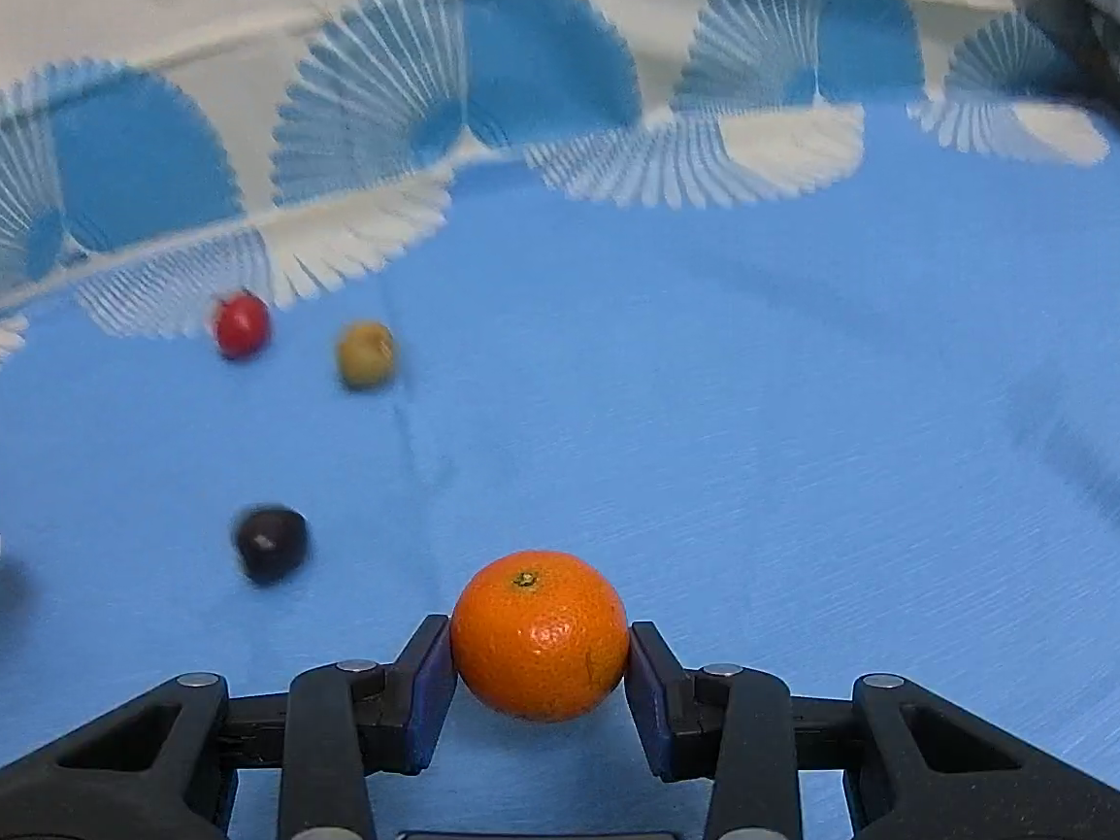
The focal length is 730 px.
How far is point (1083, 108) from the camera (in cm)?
50.6
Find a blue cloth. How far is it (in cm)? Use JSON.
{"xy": [839, 397], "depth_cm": 25.6}
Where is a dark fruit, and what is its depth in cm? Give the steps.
Position in the image: (270, 541)
Opposite edges: (261, 507), (285, 580)
Size in the image = √((285 − 261)² + (580 − 507)²) = 77 px
Actual size ≈ 2.5 cm
Depth = focal length × actual size / size in the image = 730 × 2.5 / 77 = 23.7 cm
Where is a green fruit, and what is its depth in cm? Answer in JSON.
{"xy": [365, 354], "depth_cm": 28.9}
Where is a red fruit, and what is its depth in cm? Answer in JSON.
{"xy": [241, 325], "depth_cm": 32.2}
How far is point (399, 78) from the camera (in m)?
0.43
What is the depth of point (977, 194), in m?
0.38
